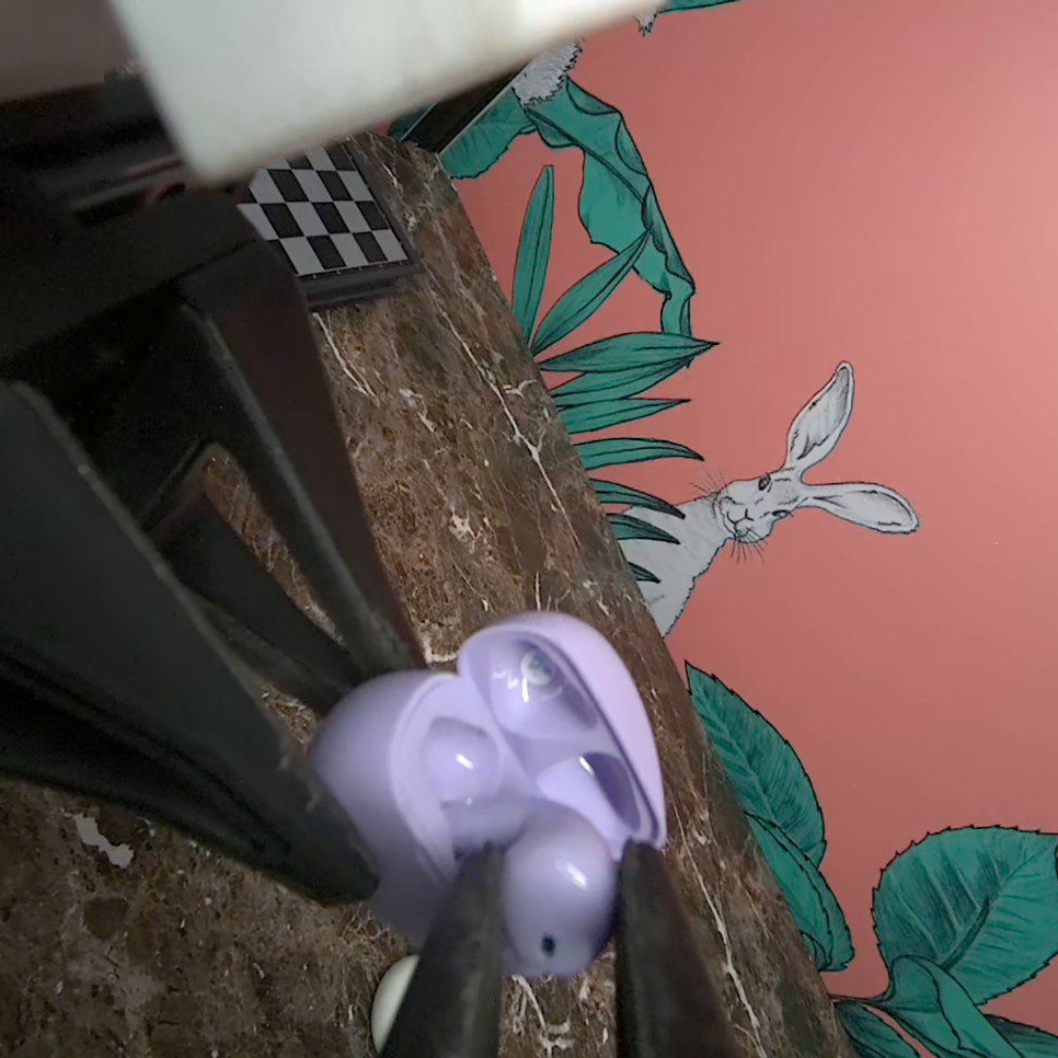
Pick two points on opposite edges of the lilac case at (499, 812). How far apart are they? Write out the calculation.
Actual size: about 4.3 cm
Opposite edges: (378, 863), (654, 748)
Apparent size = sqrt((654 - 378)^2 + (863 - 748)^2) = 299 px
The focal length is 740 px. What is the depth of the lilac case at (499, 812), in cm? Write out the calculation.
Depth = focal length * actual size / apparent size = 740 * 4.3 / 299 = 10.6 cm
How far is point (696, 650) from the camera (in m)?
0.838
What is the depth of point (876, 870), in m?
0.777
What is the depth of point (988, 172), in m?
0.656
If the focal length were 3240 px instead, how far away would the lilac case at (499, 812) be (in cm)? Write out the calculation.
Depth = focal length * actual size / apparent size = 3240 * 4.3 / 299 = 46.6 cm
